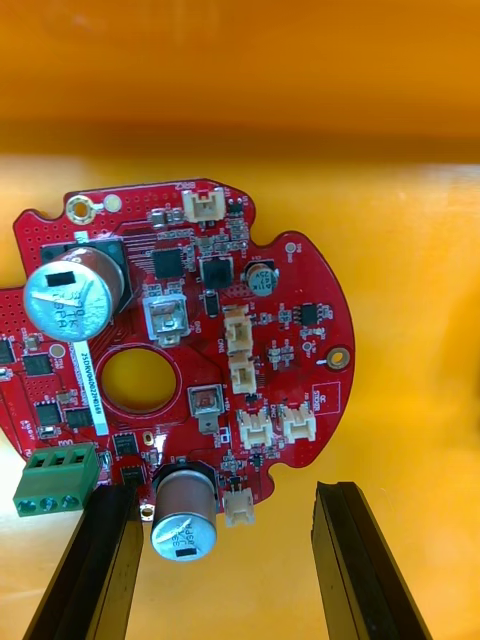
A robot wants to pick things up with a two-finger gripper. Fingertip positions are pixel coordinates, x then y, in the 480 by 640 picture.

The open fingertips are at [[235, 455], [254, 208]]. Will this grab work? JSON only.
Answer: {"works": false, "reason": "blocked"}

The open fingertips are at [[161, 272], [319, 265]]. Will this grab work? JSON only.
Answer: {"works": false, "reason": "misses"}

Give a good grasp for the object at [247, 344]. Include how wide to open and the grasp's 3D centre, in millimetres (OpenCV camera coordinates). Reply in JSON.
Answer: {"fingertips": [[178, 350], [297, 341]], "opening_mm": 28, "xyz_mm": [2, 8, 93]}

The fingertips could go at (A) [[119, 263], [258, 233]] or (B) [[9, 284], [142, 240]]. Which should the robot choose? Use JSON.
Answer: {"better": "B", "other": "finger_hits_object"}

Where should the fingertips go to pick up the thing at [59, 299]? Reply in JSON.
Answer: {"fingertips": [[9, 217], [153, 344]]}

